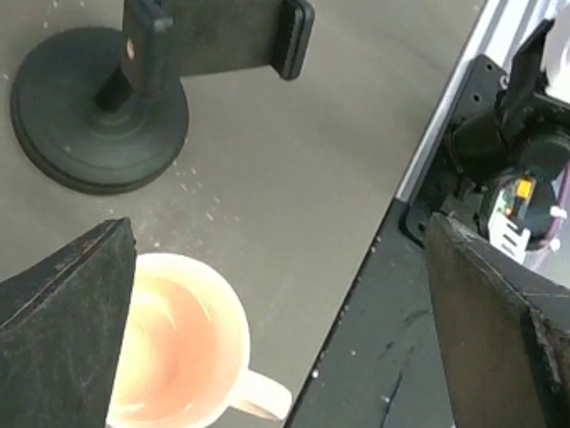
Of the spot at pixel (339, 393) and the spot at pixel (299, 44), the camera is closer to the spot at pixel (299, 44).
Of the spot at pixel (455, 383) and the spot at pixel (5, 334), the camera is closer to the spot at pixel (5, 334).
Of the spot at pixel (36, 274) and the spot at pixel (31, 39), the camera is closer to the spot at pixel (36, 274).
The image puts the spot at pixel (98, 329) at a depth of 12.3 cm.
